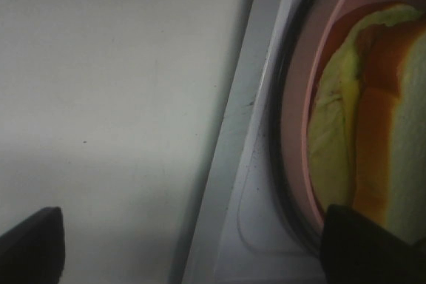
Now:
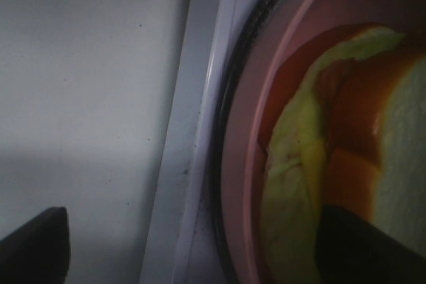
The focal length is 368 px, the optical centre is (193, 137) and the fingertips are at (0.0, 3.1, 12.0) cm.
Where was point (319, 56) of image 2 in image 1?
[360, 20]
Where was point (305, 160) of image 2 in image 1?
[344, 96]
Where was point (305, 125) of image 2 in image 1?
[346, 70]
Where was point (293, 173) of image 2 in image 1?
[334, 105]
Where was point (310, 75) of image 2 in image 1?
[353, 32]
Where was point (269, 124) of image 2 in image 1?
[322, 66]
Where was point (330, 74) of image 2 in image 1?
[367, 33]
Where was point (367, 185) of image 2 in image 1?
[389, 110]
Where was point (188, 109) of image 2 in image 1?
[255, 58]
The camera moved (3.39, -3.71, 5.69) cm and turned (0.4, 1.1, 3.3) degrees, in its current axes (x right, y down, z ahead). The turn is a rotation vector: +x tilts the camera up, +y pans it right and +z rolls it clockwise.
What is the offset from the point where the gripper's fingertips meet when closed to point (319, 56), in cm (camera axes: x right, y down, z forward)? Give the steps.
Match in image 1: (360, 20)
Lens distortion: small
Without the rotation = (360, 20) rotated by (-0.4, -1.1, -3.3) degrees = (344, 15)
Parallax in y = 15 - 56 = -41 px
Pixels from centre = 15 - 137 = -122 px
Depth = (focal length × move down - pixels from centre × move ahead) / parallax = (368 × (-3.71) - (-122) × 5.69) / (-41) = (-1365.28 - (-694.18)) / (-41) = -671.1 / (-41) = 16.4 cm
Right of the camera = (x - centre x) × depth / focal length = (319 - 193) × 16.4 / 368 = 5.6 cm
Down from the camera = (y - centre y) × depth / focal length = (56 - 137) × 16.4 / 368 = -3.6 cm
From the fingertips = (right, down, depth) - fingertips = (5.6, -3.6, 16.4) - (0.0, 3.1, 12.0) = (5.6, -6.7, 4.4) cm
Between the fingers? no
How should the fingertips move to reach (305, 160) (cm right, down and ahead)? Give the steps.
Match in image 1: (344, 96)
Lens distortion: small
Without the rotation = (344, 96) rotated by (-0.4, -1.1, -3.3) degrees = (333, 91)
Parallax in y = 91 - 160 = -69 px
Pixels from centre = 91 - 137 = -46 px
Depth = (focal length × move down - pixels from centre × move ahead) / parallax = (368 × (-3.71) - (-46) × 5.69) / (-69) = (-1365.28 - (-261.74)) / (-69) = -1103.54 / (-69) = 16.0 cm
Right of the camera = (x - centre x) × depth / focal length = (305 - 193) × 16.0 / 368 = 4.9 cm
Down from the camera = (y - centre y) × depth / focal length = (160 - 137) × 16.0 / 368 = 1.0 cm
From the fingertips = (right, down, depth) - fingertips = (4.9, 1.0, 16.0) - (0.0, 3.1, 12.0) = (4.9, -2.1, 4.0) cm
Between the fingers? no
